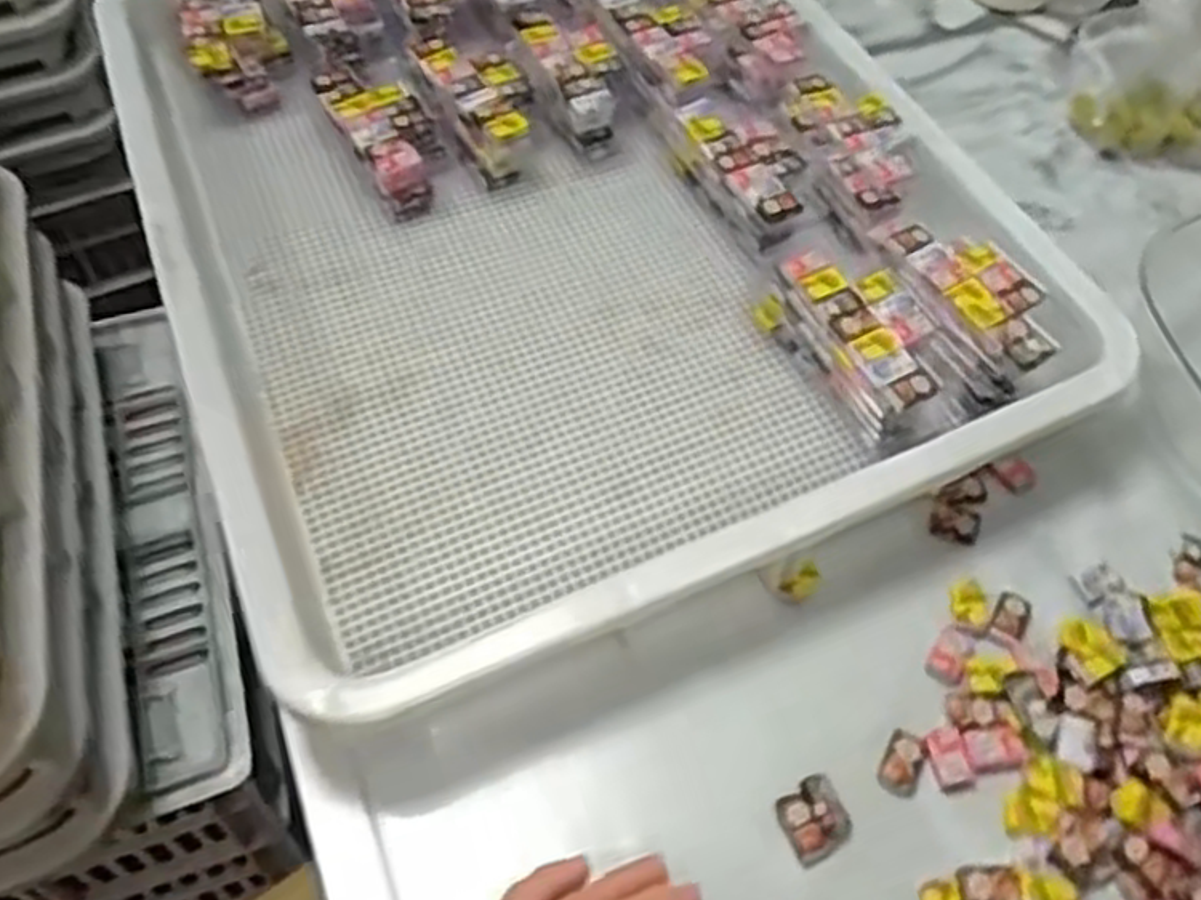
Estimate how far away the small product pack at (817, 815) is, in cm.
49.6
